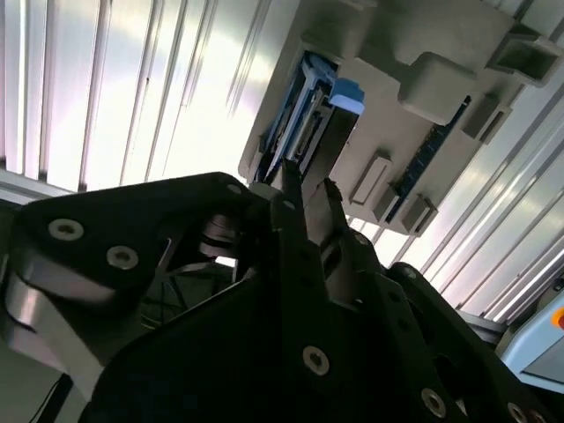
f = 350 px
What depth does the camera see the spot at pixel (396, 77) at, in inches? about 7.9 in
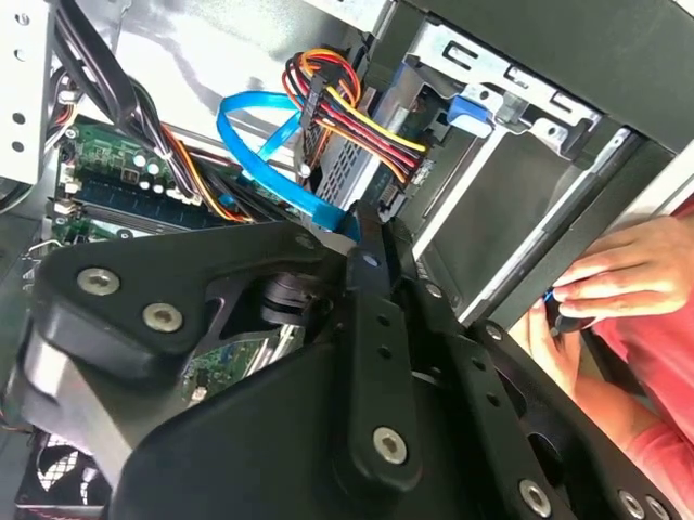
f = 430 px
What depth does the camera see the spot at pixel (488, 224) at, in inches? about 10.0 in
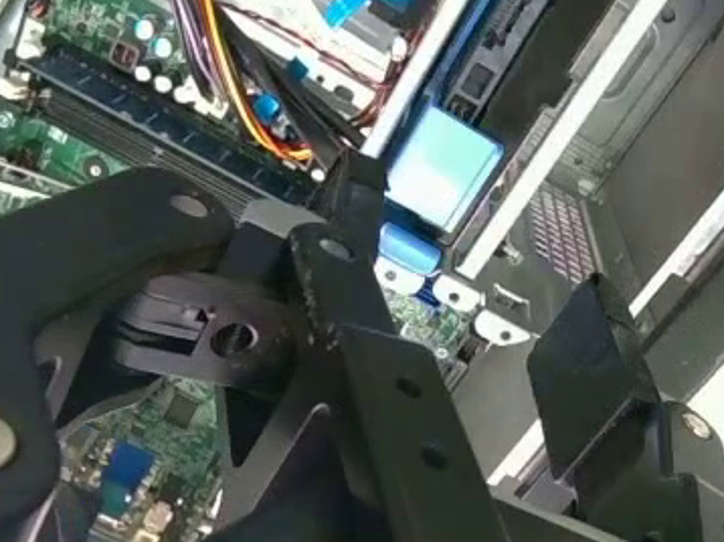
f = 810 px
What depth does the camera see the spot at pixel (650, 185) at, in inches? about 11.6 in
